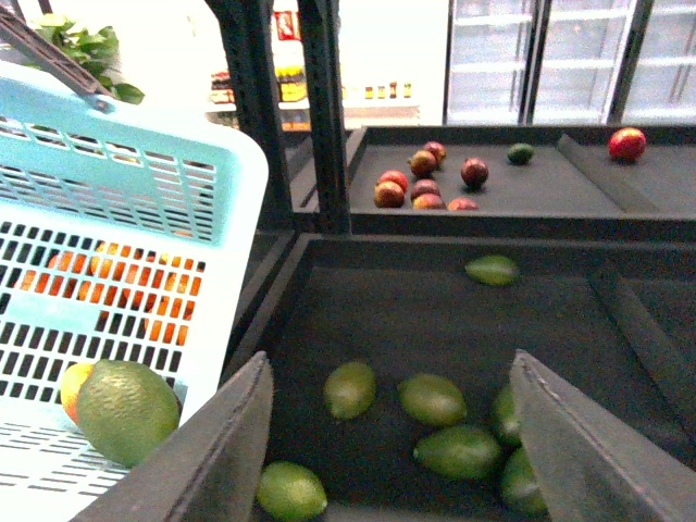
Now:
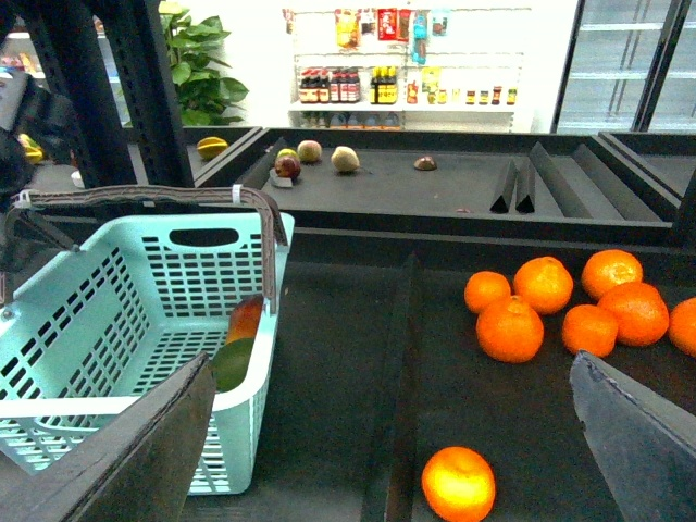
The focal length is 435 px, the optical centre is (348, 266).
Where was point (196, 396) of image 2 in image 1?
on the gripper
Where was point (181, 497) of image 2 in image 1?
on the gripper
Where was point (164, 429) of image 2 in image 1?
on the gripper
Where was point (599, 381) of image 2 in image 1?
on the gripper
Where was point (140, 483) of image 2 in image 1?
on the gripper
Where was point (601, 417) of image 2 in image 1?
on the gripper
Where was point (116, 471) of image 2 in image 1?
on the gripper
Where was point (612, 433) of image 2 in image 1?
on the gripper
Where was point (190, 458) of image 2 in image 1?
on the gripper
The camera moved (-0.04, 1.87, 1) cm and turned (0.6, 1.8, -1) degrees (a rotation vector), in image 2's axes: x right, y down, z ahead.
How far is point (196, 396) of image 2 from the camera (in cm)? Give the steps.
Same point in image 1: it moves with the camera, so can't triangulate
Depth by eye: about 8.8 cm
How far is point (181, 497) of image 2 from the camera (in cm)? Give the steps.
Same point in image 1: it moves with the camera, so can't triangulate
Depth by eye: about 8.5 cm
